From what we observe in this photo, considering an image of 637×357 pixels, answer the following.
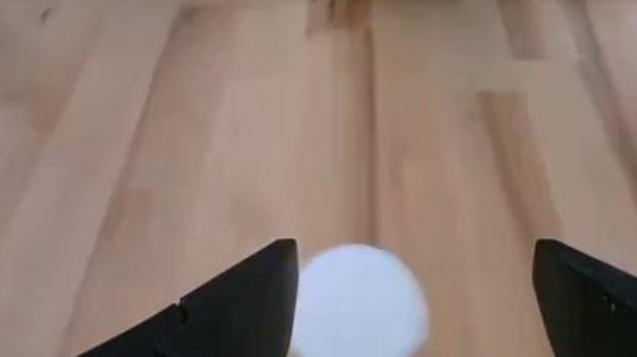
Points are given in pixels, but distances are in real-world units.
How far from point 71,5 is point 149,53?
87 mm

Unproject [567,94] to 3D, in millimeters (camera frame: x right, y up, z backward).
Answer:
(155, 53, -300)

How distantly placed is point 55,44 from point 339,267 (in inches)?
11.07

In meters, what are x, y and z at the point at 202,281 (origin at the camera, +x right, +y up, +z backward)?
(-0.052, -0.047, -0.241)

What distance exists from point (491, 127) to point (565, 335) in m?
0.215

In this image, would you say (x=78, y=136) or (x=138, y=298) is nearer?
(x=138, y=298)

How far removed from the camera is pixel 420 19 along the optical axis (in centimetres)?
34.9

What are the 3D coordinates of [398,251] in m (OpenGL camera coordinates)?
(0.039, -0.035, -0.243)

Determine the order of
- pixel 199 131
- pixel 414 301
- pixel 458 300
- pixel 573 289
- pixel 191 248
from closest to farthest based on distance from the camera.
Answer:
pixel 573 289 → pixel 414 301 → pixel 458 300 → pixel 191 248 → pixel 199 131

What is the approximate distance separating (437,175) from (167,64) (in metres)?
0.185

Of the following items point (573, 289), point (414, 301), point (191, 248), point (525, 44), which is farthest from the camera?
point (525, 44)

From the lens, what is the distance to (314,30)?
1.140 feet

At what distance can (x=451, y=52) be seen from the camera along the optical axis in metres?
0.327

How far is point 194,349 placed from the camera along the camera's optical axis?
0.063 meters

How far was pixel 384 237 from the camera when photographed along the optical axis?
9.76 inches

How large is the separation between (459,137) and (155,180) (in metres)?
0.167

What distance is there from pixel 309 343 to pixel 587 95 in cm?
24.4

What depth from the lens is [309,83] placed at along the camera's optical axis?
0.317 metres

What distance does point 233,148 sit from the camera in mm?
288

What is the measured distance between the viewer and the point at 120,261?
250mm

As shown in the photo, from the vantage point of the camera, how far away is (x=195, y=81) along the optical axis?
323mm

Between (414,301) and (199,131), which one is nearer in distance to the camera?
(414,301)

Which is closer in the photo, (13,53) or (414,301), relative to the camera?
(414,301)
